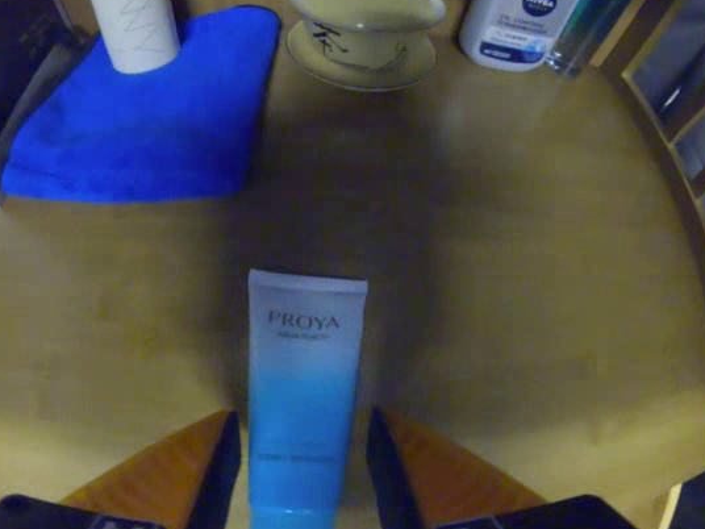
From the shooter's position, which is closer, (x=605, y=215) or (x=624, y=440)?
(x=624, y=440)

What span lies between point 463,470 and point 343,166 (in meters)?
0.163

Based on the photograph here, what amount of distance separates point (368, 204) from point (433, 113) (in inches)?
3.21

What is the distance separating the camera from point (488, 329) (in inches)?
7.06

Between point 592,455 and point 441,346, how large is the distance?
105mm

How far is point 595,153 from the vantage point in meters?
0.230

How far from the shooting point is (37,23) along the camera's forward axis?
0.177m

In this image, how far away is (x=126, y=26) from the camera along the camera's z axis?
7.33 inches

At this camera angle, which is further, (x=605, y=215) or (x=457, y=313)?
(x=605, y=215)

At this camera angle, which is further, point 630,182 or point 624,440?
point 630,182

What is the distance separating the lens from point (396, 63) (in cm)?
22.0

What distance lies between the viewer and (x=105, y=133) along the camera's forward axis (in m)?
0.176

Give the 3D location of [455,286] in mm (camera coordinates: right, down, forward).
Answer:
(46, 11, 186)

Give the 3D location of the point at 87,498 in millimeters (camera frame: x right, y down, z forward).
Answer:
(-62, 66, 71)

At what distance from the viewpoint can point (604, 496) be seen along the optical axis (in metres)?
0.150

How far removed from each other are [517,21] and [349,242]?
0.185m

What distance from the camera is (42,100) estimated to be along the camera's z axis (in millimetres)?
203

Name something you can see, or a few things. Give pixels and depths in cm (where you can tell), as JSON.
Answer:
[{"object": "tube", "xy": [303, 408]}, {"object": "table", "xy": [514, 298], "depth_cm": 18.6}]
